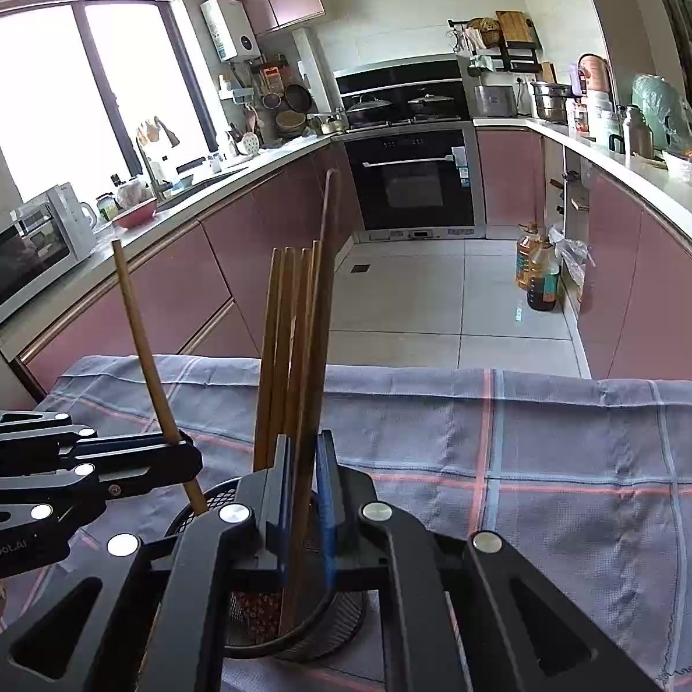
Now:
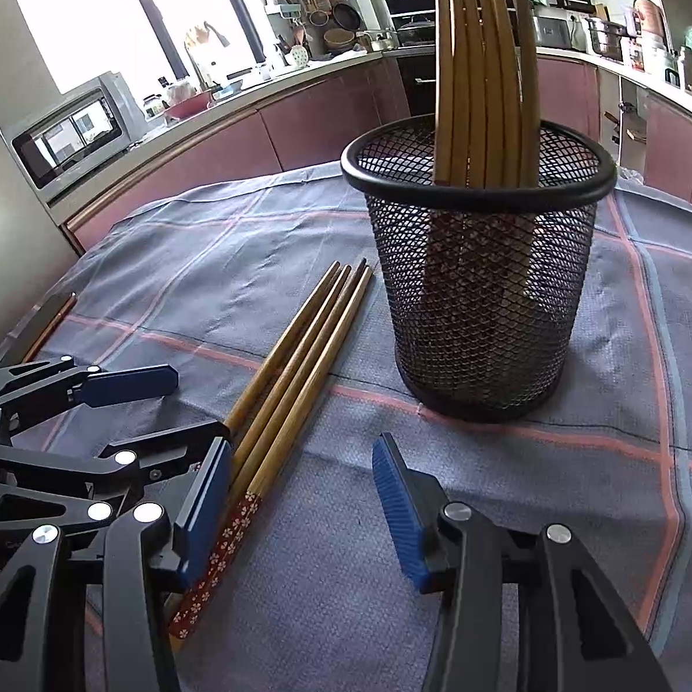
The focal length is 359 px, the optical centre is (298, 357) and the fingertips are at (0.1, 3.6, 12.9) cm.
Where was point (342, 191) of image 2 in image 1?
[236, 407]
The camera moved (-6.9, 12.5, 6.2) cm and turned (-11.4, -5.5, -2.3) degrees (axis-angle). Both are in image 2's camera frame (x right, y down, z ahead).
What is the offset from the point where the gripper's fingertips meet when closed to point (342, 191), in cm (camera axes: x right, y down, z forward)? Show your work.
In image 1: (236, 407)
Lens distortion: too large to triangulate
Estimated depth ≈ 29.3 cm
Right of the camera ≈ 3.9 cm
Down from the camera ≈ -14.8 cm
From the fingertips = (right, down, depth) - fingertips = (3.9, -14.8, 29.3) - (0.1, 3.6, 12.9) = (3.8, -18.4, 16.4) cm
Between the fingers? no
